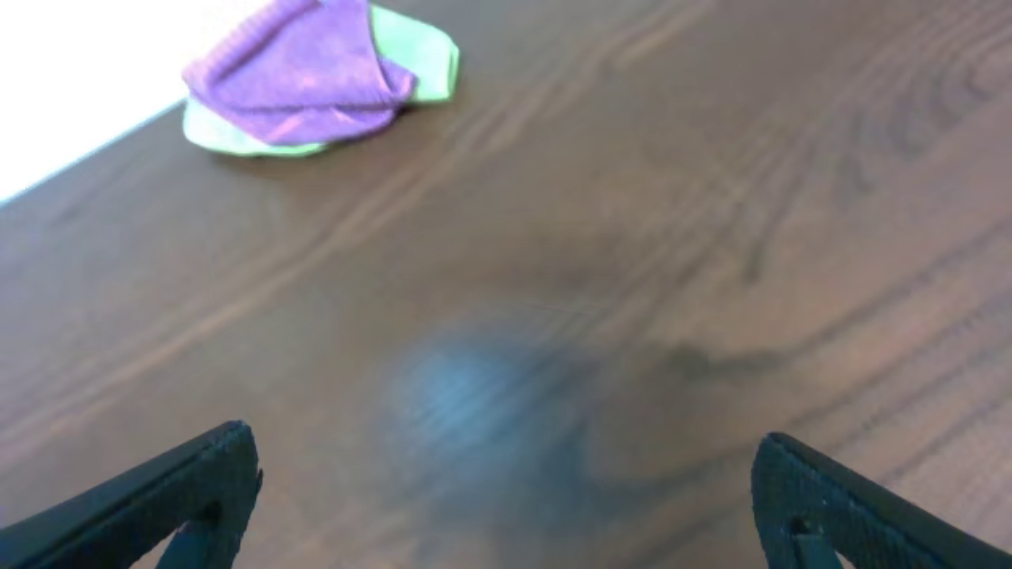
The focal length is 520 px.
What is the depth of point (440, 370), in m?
0.25
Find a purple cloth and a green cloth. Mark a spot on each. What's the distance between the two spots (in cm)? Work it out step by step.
Purple cloth: pixel (296, 79), depth: about 35.8 cm
Green cloth: pixel (416, 46), depth: about 38.9 cm
Difference in the image plane: about 8.8 cm
Depth difference = 38.9 - 35.8 = 3.1 cm
Distance = sqrt(difference in the image plane^2 + depth difference^2) = sqrt(8.8^2 + 3.1^2) = 9.3 cm
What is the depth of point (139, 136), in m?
0.50
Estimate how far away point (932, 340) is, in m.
0.20
